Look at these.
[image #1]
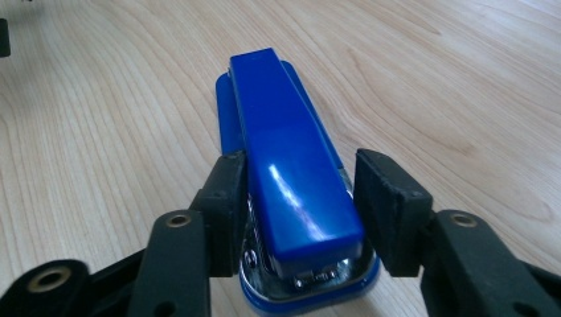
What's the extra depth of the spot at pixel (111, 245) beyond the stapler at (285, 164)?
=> 1.6 inches
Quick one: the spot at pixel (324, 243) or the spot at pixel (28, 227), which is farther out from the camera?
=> the spot at pixel (28, 227)
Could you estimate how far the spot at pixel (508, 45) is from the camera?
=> 7.1 inches
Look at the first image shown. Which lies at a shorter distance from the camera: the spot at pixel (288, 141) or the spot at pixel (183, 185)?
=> the spot at pixel (288, 141)
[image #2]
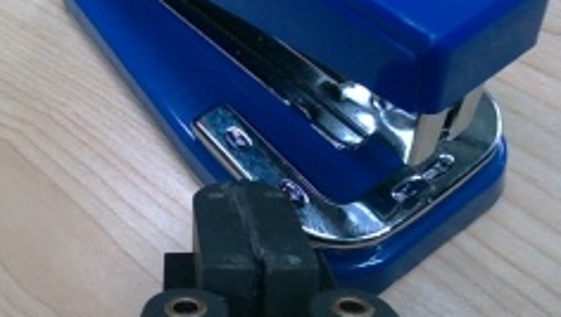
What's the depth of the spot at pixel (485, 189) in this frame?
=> 4.5 inches
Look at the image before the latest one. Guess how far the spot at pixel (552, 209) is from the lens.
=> 4.9 inches
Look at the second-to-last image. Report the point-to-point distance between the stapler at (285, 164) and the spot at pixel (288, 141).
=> 0.4 inches
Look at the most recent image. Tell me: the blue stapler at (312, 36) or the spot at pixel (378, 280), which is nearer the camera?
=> the blue stapler at (312, 36)
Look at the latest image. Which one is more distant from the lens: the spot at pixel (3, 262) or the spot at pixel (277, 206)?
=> the spot at pixel (3, 262)
